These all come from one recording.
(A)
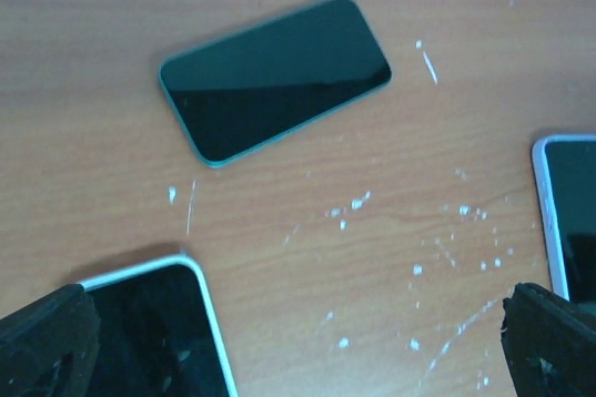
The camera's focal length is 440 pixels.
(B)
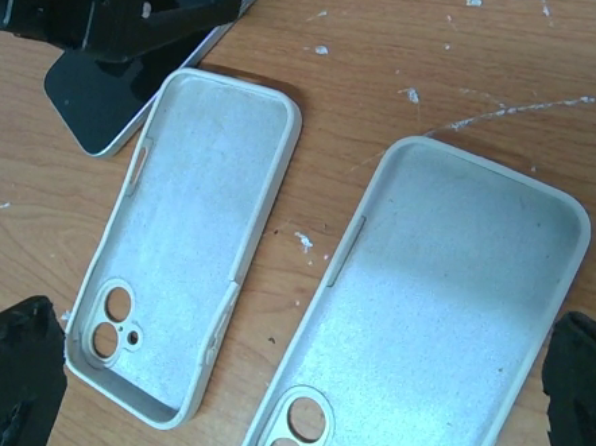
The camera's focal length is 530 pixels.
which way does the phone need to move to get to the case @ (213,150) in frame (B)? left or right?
Right
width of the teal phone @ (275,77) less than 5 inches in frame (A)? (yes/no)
Yes
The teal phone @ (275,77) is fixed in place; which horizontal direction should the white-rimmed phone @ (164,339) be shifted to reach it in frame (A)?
Right
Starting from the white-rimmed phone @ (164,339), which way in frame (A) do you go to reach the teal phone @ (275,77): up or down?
Up
